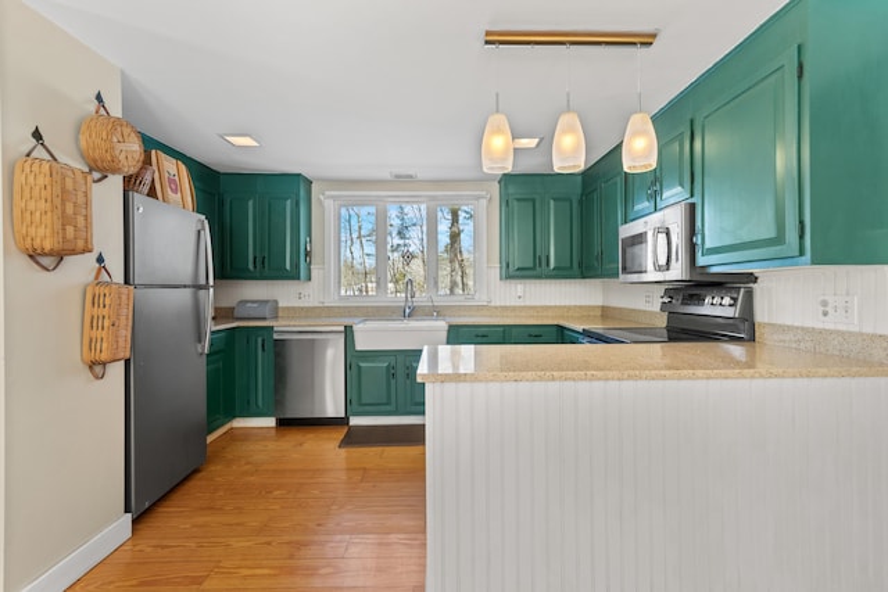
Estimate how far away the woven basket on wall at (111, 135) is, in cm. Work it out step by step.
Opposite edges: (102, 105), (102, 174)
Real span ≈ 29.1 cm
Span in pixels = 174 - 105 = 69 px
Focal length ≈ 470 px
Distance from the camera = focal length * real span / span in pixels = 470 * 29.1 / 69 = 198.2 cm
